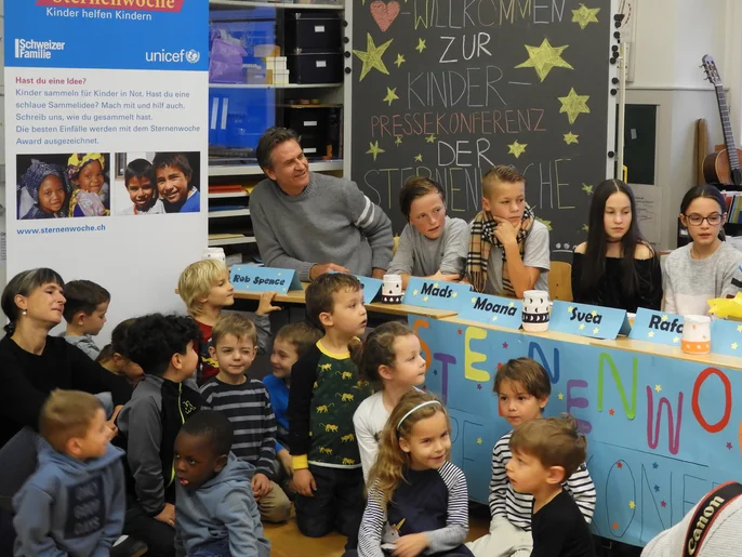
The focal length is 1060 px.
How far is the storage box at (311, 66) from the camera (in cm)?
575.0
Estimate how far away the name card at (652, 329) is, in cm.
296.7
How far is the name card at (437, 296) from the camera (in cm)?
351.6
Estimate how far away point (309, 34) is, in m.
5.695
